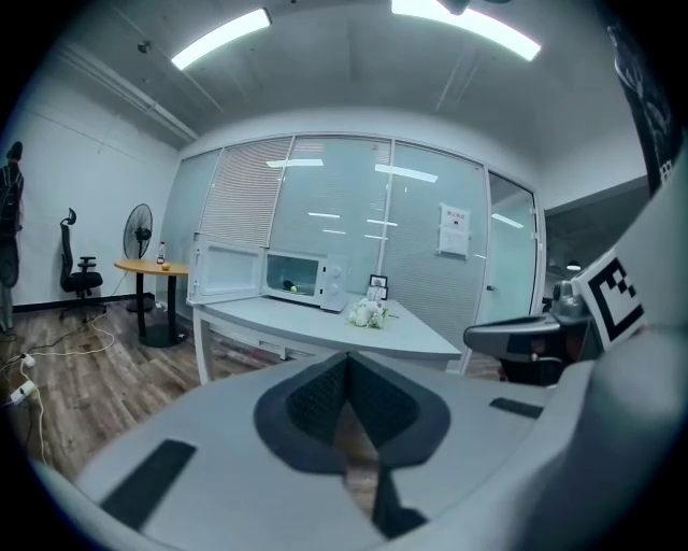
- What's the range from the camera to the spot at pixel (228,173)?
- It's roughly 60.6 in from the lens.
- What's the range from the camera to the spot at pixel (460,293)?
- It's roughly 52.8 in from the lens.
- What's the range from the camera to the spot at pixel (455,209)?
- It's roughly 52.6 in from the lens.
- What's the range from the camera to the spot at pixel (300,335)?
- It's roughly 17.5 in from the lens.
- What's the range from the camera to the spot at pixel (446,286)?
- It's roughly 53.2 in from the lens.
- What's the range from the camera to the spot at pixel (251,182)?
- It's roughly 59.5 in from the lens.
